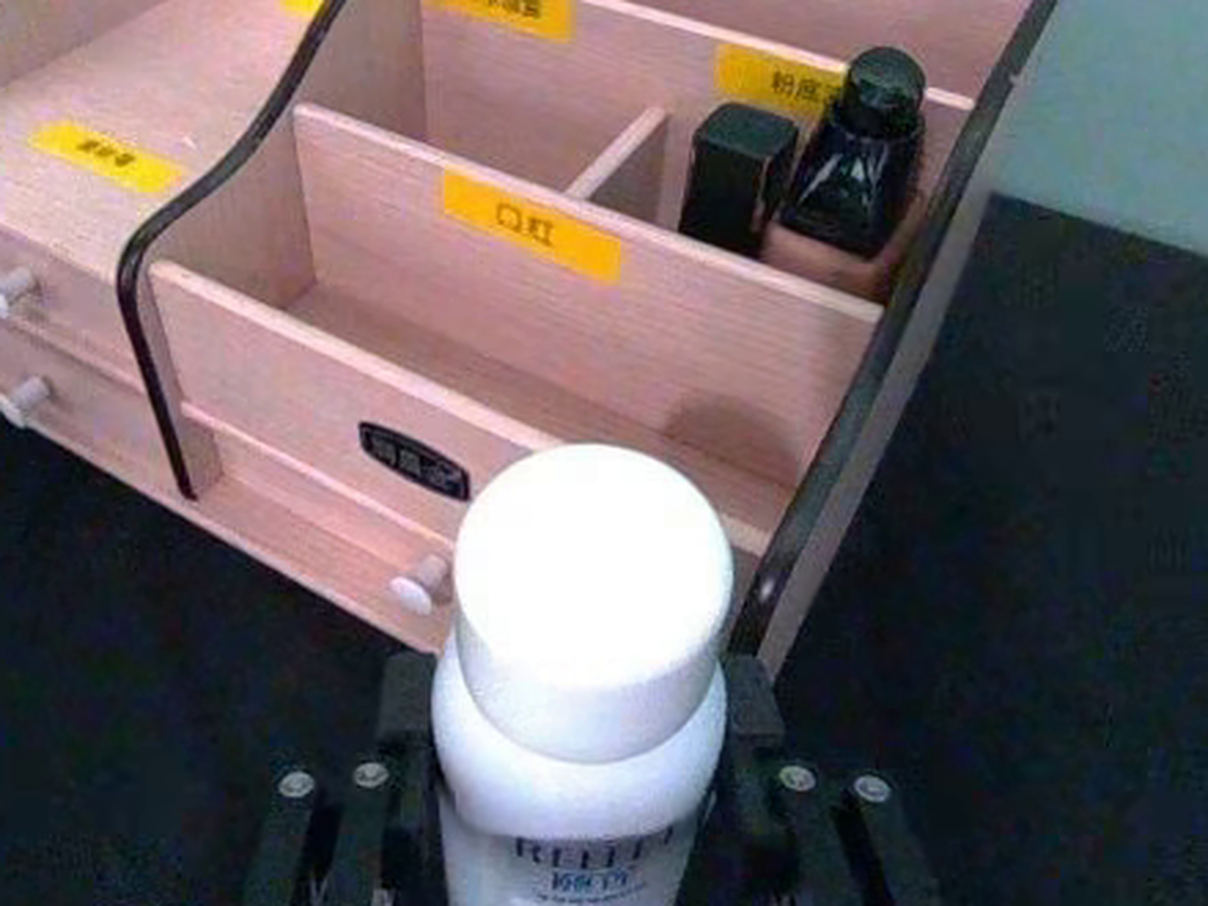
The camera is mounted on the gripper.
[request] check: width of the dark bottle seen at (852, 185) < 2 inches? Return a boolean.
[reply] True
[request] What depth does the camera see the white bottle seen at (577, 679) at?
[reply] I'd say 4.7 inches.
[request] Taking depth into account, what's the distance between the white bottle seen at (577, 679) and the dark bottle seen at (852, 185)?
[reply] Straight line: 5.9 inches.
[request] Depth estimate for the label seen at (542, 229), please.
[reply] Its depth is about 10.2 inches.
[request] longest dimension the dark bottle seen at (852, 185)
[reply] It's 1.7 inches long.
